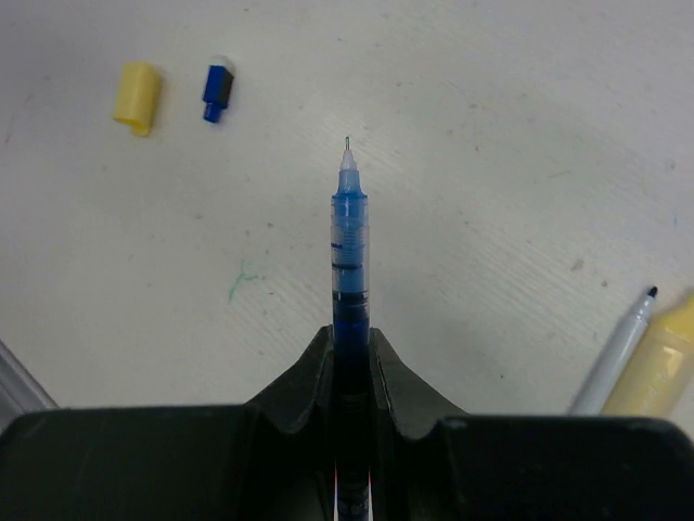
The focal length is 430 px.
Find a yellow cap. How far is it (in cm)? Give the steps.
Location: (141, 80)
Opposite edges: (131, 127), (145, 62)
Span in pixels = √((145 - 131)² + (127 - 62)²) = 66 px
Actual span ≈ 4.3 cm
Depth = focal length × actual span / span in pixels = 430 × 4.3 / 66 = 28.0 cm
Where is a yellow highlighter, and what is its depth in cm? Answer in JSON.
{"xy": [652, 384], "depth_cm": 19.4}
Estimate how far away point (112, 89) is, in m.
0.298
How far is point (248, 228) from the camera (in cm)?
26.2
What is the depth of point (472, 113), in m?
0.233
